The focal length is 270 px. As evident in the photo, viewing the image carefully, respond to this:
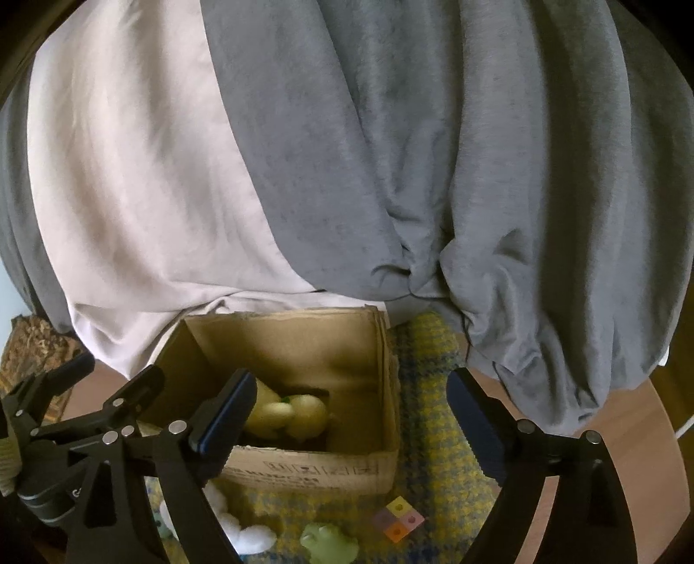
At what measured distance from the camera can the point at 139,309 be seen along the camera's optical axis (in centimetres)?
33.7

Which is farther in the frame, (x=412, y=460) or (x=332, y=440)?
(x=332, y=440)

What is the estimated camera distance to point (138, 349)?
0.352m

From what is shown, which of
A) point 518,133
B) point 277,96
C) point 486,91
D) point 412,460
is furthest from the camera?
point 412,460

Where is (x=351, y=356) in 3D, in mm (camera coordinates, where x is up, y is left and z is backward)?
(-66, -2, -295)

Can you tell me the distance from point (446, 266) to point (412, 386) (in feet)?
0.567

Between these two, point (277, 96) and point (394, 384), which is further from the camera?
point (277, 96)

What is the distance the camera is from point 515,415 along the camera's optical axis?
0.288 m

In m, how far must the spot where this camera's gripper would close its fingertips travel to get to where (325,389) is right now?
0.226

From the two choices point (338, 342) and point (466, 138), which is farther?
point (338, 342)

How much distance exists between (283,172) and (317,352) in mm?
210

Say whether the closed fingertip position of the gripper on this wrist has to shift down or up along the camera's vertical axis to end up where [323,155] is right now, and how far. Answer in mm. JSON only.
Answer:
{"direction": "up", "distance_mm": 179}

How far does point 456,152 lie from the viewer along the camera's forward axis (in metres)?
0.302

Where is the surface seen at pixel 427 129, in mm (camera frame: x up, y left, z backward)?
(211, -97, -278)

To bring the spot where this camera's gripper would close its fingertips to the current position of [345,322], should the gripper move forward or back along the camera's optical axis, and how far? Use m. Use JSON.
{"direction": "forward", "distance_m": 0.135}

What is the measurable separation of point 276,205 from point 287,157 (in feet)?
0.293

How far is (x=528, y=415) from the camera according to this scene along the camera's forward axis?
0.273m

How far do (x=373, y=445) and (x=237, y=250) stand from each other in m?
0.316

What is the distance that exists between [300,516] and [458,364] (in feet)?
0.982

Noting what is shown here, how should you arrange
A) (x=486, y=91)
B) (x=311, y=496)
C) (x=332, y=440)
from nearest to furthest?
(x=486, y=91)
(x=311, y=496)
(x=332, y=440)

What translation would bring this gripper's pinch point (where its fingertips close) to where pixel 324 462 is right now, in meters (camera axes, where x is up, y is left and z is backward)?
(-0.066, 0.017, -0.015)

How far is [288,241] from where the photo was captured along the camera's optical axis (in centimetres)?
38.9

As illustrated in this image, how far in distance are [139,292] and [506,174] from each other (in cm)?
50.6

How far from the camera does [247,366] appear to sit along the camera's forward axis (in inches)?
12.31

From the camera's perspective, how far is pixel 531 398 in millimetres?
278

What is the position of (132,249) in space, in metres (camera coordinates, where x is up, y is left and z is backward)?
(0.075, 0.340, -0.311)

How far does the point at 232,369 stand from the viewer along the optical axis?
0.318m
